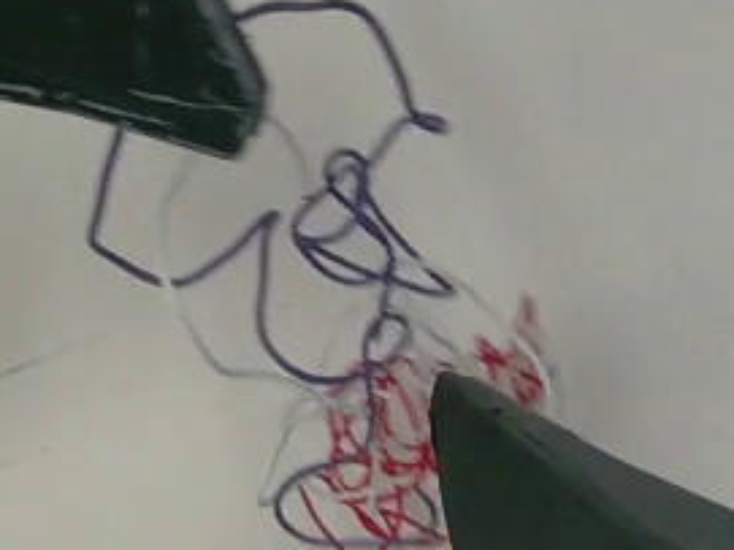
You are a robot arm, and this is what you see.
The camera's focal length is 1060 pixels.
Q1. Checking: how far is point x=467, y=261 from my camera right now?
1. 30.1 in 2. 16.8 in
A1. 2. 16.8 in

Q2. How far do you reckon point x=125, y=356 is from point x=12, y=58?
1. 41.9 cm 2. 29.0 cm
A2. 2. 29.0 cm

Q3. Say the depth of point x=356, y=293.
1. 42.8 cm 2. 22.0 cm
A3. 1. 42.8 cm

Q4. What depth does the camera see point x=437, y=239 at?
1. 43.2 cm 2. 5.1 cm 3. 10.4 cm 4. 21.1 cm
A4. 1. 43.2 cm

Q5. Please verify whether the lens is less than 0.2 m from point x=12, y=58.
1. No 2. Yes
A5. 2. Yes

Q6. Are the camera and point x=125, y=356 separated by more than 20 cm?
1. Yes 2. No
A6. 1. Yes

